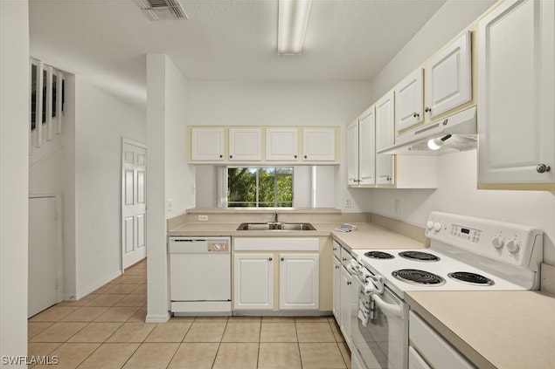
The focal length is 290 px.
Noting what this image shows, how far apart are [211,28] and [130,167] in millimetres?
3040

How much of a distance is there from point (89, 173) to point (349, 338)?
137 inches

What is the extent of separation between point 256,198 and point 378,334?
2.39 meters

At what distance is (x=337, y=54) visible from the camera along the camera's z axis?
2.81m

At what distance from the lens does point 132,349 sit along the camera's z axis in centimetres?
238

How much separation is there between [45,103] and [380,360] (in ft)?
13.0

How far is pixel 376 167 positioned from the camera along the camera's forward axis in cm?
249

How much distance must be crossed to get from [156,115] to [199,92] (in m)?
0.83

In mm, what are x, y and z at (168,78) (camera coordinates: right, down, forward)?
(-1106, -1080, 2921)

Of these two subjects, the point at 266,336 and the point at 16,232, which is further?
the point at 266,336

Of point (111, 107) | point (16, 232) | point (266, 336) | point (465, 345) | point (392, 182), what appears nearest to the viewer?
point (465, 345)

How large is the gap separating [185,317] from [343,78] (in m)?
3.16

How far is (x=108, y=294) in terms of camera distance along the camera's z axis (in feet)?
11.6

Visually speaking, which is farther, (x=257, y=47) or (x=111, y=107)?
(x=111, y=107)

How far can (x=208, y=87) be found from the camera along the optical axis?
3.52 metres

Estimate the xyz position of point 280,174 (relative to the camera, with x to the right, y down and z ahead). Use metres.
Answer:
(0.04, -0.12, 3.68)

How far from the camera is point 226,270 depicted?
292 cm

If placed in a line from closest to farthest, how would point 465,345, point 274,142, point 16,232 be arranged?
point 465,345, point 16,232, point 274,142

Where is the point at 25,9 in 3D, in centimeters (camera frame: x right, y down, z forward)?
(-126, -88, 144)

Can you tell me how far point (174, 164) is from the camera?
3.09 meters

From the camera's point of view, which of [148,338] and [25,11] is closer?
[25,11]

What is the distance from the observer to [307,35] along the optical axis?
246cm

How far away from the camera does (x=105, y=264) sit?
394 cm
